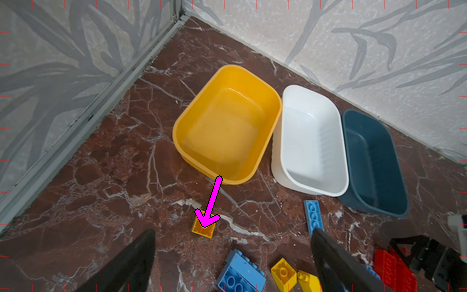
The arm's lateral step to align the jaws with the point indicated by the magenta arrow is 1.7 inches to the left.
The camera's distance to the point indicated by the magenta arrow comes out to 10.6 inches.
